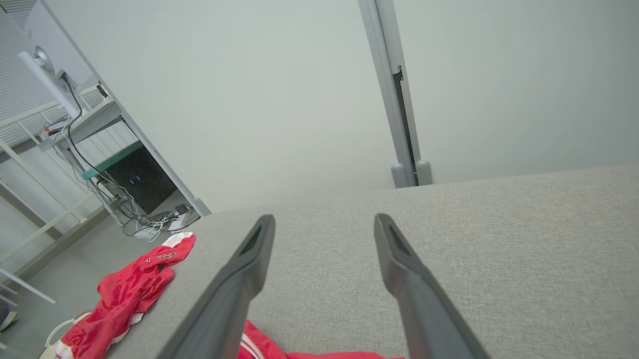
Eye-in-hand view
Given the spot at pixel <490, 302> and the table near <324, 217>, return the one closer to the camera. The spot at pixel <490, 302>.
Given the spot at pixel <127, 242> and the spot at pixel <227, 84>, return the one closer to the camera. The spot at pixel <227, 84>.
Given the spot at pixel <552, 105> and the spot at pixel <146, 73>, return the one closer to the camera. The spot at pixel <552, 105>.
